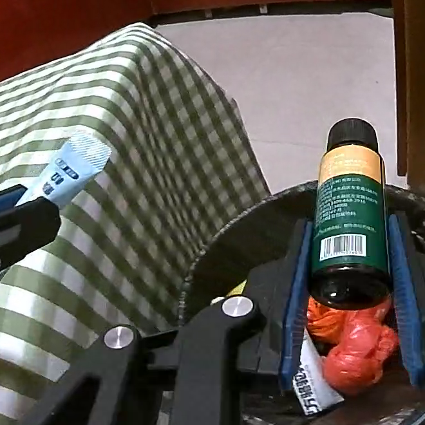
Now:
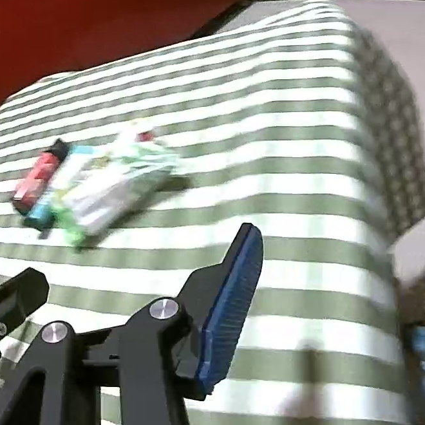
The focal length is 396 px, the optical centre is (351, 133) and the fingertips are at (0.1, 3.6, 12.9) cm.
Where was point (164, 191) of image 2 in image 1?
out of view
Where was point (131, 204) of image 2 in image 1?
out of view
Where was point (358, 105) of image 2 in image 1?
[106, 121]
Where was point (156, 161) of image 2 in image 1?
out of view
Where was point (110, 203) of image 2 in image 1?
out of view
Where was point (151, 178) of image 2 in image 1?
out of view
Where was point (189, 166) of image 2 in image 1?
out of view
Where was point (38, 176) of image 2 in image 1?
out of view
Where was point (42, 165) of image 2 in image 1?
out of view
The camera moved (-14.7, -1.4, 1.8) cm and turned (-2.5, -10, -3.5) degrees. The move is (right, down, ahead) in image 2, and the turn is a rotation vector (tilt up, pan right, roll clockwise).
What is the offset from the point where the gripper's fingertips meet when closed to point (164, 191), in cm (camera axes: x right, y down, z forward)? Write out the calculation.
Match in image 1: out of view, so can't triangulate
Depth by eye ≈ 22.3 cm
Right of the camera ≈ -11.5 cm
Down from the camera ≈ 3.5 cm
From the fingertips = (right, down, depth) - fingertips = (-11.5, 3.5, 22.3) - (0.1, 3.6, 12.9) = (-11.6, -0.1, 9.4) cm
Between the fingers? no
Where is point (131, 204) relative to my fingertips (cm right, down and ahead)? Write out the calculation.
Match in image 1: out of view, so can't triangulate
Depth by eye ≈ 20.6 cm
Right of the camera ≈ -13.0 cm
Down from the camera ≈ 4.2 cm
From the fingertips = (right, down, depth) - fingertips = (-13.0, 4.2, 20.6) - (0.1, 3.6, 12.9) = (-13.1, 0.6, 7.7) cm
Between the fingers? no
